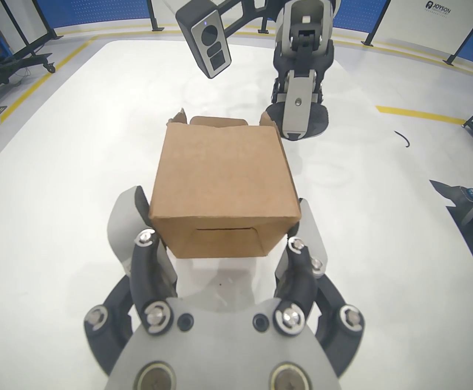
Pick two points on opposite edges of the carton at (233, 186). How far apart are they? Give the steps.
True size ≈ 8.1 cm
Edge pixels: (154, 184), (295, 188)
Apparent size = √((295 − 154)² + (188 − 184)²) = 141 px
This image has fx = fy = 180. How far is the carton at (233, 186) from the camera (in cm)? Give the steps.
Distance = focal length × true size / apparent size = 180 × 8.1 / 141 = 10.3 cm
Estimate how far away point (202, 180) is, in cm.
10.3
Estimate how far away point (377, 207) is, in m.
0.197
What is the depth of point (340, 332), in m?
0.062
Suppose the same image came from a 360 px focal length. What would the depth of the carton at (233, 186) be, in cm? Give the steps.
Distance = focal length × true size / apparent size = 360 × 8.1 / 141 = 20.7 cm
